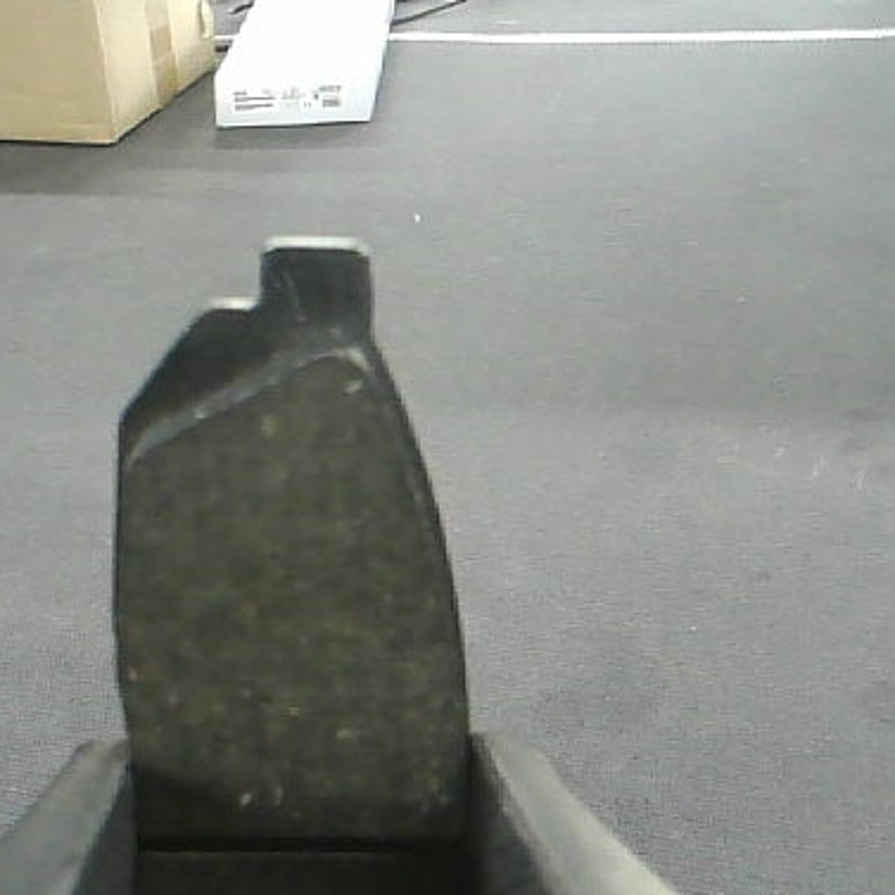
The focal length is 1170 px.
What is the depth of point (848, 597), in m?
0.50
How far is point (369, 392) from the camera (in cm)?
11.2
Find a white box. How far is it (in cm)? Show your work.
Pixel: (302, 65)
Opposite edges: (224, 64), (381, 64)
Size in pixels = 381 - 224 = 157 px
True size: about 14.3 cm
Depth = focal length * true size / size in pixels = 1170 * 14.3 / 157 = 106.6 cm
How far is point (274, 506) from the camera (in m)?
0.11
